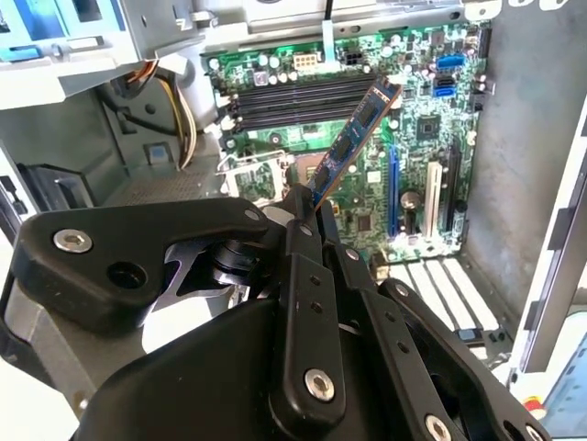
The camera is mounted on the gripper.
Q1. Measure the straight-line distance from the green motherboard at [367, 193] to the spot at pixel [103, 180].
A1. 25.2 cm.

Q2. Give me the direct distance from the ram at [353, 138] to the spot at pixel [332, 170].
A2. 1.7 cm.

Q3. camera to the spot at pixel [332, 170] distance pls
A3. 15.5 cm.

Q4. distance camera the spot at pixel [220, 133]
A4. 35.1 cm.

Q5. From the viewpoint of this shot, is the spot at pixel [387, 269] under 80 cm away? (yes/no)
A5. Yes.

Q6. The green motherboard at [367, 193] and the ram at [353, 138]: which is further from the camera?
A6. The green motherboard.

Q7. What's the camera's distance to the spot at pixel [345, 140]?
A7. 15.1 cm.

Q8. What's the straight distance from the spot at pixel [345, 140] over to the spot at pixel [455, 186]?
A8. 26.4 cm.

